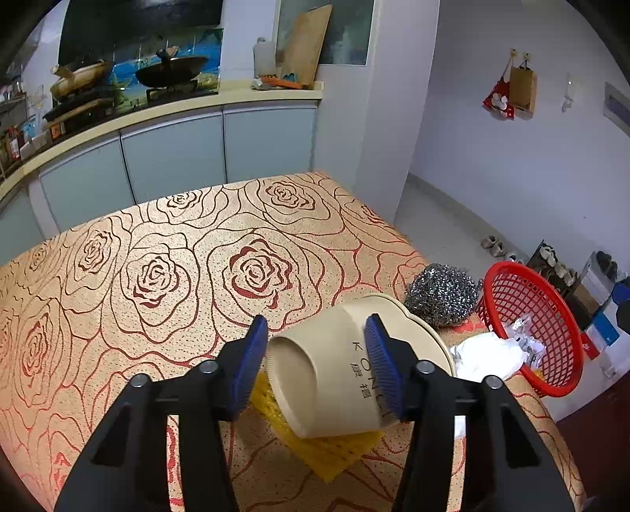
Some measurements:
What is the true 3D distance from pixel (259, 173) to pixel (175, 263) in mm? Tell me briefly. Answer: The distance from pixel (259, 173) to pixel (175, 263) is 794 millimeters.
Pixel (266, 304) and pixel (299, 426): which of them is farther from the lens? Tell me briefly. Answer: Of pixel (266, 304) and pixel (299, 426), the one with the larger depth is pixel (266, 304).
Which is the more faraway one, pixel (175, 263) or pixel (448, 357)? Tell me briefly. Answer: Ranking pixel (175, 263) and pixel (448, 357) by depth, the farther comes out as pixel (175, 263).
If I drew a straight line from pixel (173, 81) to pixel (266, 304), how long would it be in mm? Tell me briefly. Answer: Taking depth into account, pixel (173, 81) and pixel (266, 304) are 1032 millimeters apart.
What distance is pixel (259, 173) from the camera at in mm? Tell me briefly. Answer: Pixel (259, 173) has a depth from the camera of 905 millimeters.
